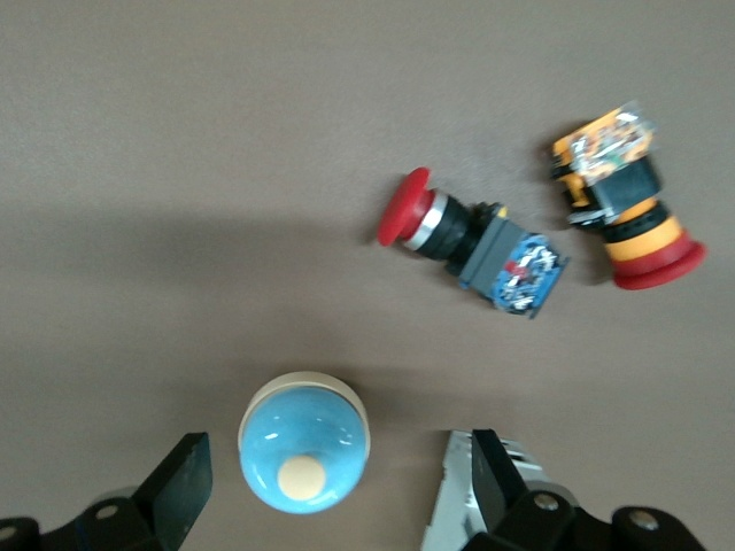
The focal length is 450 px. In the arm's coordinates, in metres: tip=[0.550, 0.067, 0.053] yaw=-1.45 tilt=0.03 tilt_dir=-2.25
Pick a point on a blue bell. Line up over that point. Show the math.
Blue bell: pixel (306, 455)
Where the gripper would land: (344, 388)
Offset right in the picture ≈ -0.016 m
Offset up in the picture ≈ -0.019 m
Picture right, in the arm's axes = (cos(yaw), sin(yaw)) = (cos(-1.45), sin(-1.45)) = (0.121, -0.993)
Picture up, in the arm's axes = (-sin(yaw), cos(yaw)) = (0.993, 0.121)
Move = offset right · picture right + offset up · picture up = -0.016 · (0.121, -0.993) + (-0.019) · (0.993, 0.121) = (-0.021, 0.014) m
New position = tip + move = (0.550, 0.067) + (-0.021, 0.014) = (0.529, 0.081) m
Length of the move = √((-0.021)² + 0.014²) = 0.025 m
Lined up before the move (within 0.02 m)? 0.025 ≥ 0.02, so no
